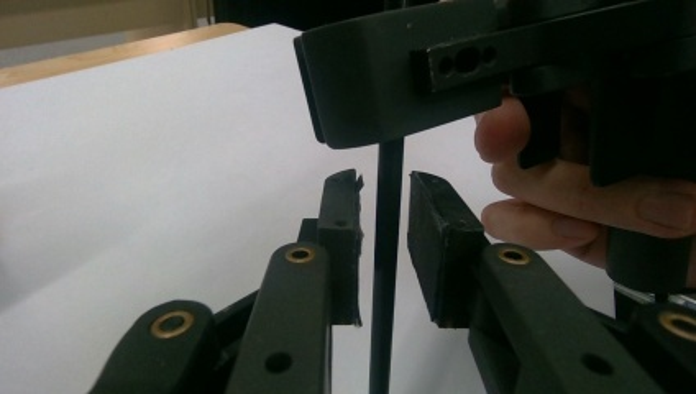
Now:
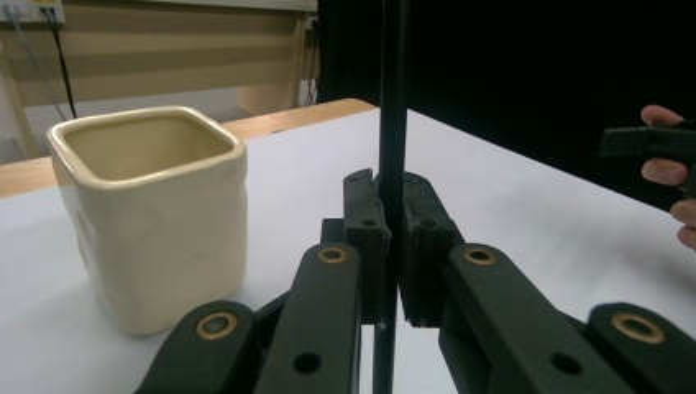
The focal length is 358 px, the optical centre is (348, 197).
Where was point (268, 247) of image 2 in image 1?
[54, 202]
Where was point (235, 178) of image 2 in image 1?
out of view
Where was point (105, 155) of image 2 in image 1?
out of view
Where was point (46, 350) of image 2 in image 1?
out of view
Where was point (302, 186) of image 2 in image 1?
[126, 123]
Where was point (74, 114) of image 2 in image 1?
out of view
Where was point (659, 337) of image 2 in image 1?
on the gripper
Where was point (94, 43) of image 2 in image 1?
out of view
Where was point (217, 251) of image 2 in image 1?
out of view
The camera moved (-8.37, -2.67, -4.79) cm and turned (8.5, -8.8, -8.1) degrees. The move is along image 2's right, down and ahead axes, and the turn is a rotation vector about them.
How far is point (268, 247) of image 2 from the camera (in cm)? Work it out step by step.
Match in image 1: (54, 202)
Lens distortion: small
With the camera's turn undone = (54, 202) rotated by (-8.5, 8.8, 8.1) degrees = (134, 218)
Shift in x = 134 - 268 = -134 px
Pixels from centre = 134 - 348 = -214 px
Depth = (focal length · move right - pixels from centre · move ahead) / shift = (358 · (-8.37) - (-214) · (-4.79)) / (-134) = (-2996.46 - 1025.06) / (-134) = -4021.52 / (-134) = 30.0 cm
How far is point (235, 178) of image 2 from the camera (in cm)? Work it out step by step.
Match in image 1: out of view, so can't triangulate
Estimated depth ≈ 19.2 cm
